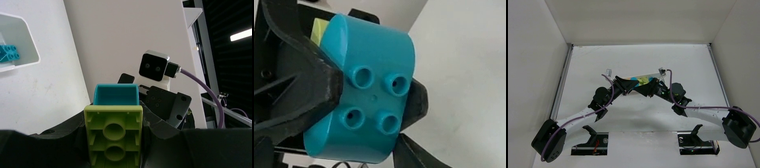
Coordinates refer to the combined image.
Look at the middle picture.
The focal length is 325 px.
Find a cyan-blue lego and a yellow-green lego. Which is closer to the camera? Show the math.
Cyan-blue lego: at (363, 101), depth: about 12.8 cm
Yellow-green lego: at (319, 31), depth: about 15.8 cm
Depths: 12.8 < 15.8
Closer to the camera: cyan-blue lego
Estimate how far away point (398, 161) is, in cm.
13.1
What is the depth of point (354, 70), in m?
0.12
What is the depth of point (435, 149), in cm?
44.9
